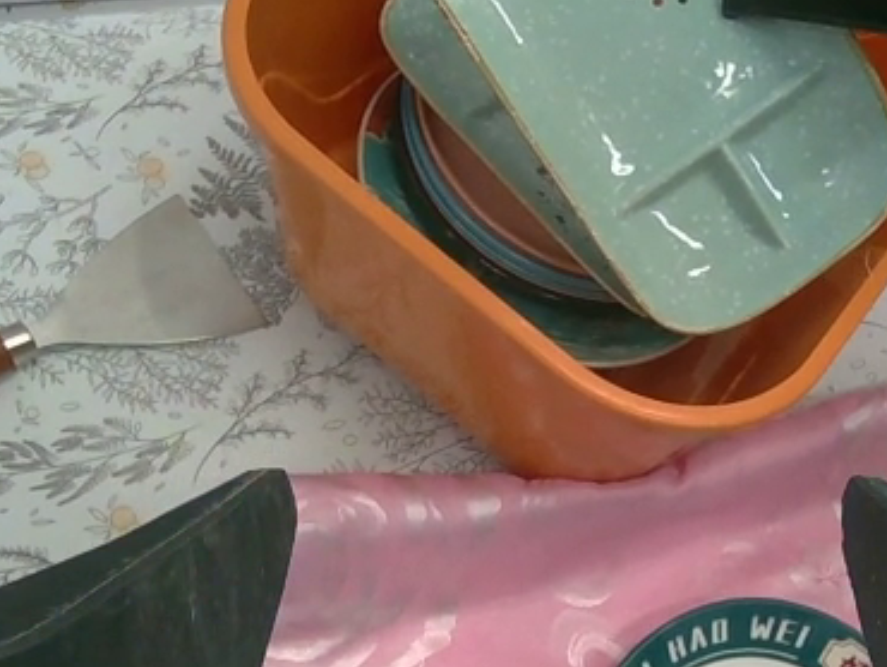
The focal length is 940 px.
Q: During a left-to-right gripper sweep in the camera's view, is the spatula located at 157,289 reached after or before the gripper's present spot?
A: Before
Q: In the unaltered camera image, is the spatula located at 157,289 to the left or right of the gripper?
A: Left
